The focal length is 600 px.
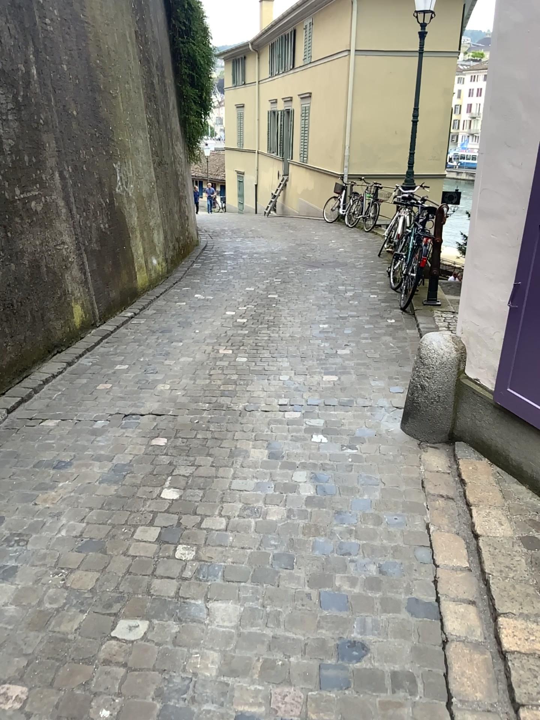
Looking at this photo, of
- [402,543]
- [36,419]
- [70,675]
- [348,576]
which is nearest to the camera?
[70,675]

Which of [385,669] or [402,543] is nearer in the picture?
[385,669]

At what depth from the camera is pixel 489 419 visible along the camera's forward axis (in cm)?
288

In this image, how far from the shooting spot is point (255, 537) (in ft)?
7.89

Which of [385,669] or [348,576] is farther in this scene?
[348,576]

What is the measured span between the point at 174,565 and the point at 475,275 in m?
1.87

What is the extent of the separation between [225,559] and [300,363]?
89.0 inches

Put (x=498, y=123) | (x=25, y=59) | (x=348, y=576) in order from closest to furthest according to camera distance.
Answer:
(x=348, y=576) → (x=498, y=123) → (x=25, y=59)

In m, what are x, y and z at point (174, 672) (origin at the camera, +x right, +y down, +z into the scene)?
(-0.28, 0.95, 1.78)

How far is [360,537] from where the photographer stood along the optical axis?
2400 millimetres

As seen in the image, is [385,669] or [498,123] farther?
[498,123]

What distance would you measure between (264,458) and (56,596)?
1228mm

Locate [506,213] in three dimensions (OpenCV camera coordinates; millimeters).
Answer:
(1046, -610, 2641)

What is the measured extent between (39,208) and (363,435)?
2.83 metres

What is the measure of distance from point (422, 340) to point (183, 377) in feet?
5.63

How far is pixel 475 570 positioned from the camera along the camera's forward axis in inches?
85.7

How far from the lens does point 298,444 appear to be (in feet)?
10.4

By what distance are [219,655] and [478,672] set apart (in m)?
0.78

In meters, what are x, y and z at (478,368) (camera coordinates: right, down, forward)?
(1.02, 0.08, 2.92)

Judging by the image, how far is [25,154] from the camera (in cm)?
415

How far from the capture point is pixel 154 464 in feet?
9.77

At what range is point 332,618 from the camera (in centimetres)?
198

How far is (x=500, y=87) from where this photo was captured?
8.57 ft
